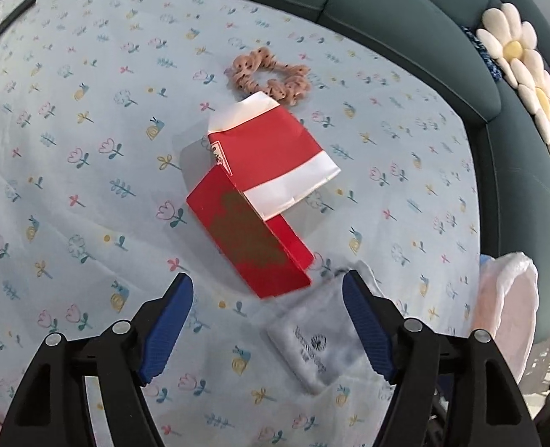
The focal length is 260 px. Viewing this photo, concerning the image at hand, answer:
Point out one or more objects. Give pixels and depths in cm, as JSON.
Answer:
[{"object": "red carton", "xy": [252, 243], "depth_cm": 16.1}, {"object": "red-and-white paper cup", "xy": [274, 154], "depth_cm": 18.1}, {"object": "pink scrunchie", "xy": [272, 77], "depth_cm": 23.8}]

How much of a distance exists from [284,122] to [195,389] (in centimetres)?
21.4

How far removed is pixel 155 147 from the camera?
19.0cm

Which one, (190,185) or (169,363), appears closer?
(169,363)

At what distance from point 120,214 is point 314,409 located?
0.22 metres

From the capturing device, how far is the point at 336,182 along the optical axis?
0.23 m

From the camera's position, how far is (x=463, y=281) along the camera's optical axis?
0.26 meters

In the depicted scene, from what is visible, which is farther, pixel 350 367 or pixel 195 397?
pixel 350 367

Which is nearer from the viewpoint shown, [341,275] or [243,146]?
[243,146]

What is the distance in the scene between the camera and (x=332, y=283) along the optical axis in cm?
20.3

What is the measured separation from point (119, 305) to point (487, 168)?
980 millimetres

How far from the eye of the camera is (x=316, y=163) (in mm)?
190

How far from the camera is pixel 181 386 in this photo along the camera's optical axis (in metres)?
0.16

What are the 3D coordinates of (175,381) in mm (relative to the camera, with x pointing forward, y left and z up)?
(156, 71, -118)

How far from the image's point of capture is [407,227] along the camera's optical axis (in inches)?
9.57

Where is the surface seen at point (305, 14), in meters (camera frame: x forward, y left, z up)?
(0.531, -0.090, 0.562)

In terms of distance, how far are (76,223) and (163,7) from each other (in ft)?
0.94

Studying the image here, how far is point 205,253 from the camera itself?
0.18 m
